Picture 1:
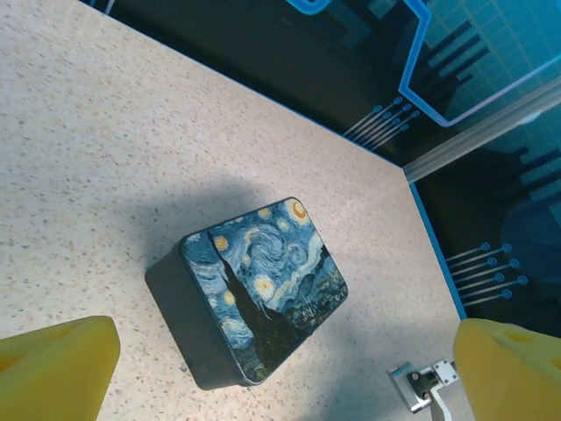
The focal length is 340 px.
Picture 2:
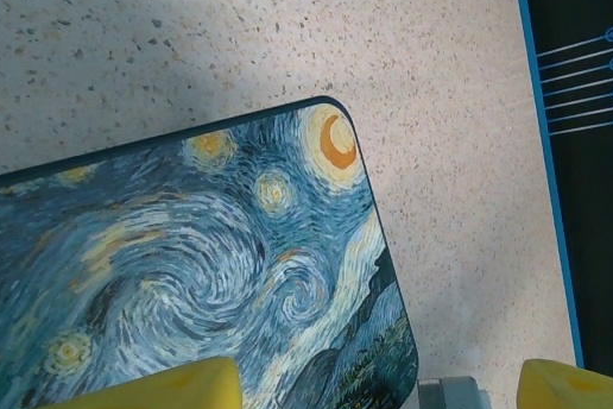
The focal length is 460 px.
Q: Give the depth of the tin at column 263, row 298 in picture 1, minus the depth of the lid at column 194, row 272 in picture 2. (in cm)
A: 17.4 cm.
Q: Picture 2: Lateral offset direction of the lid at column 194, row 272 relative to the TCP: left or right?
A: Left.
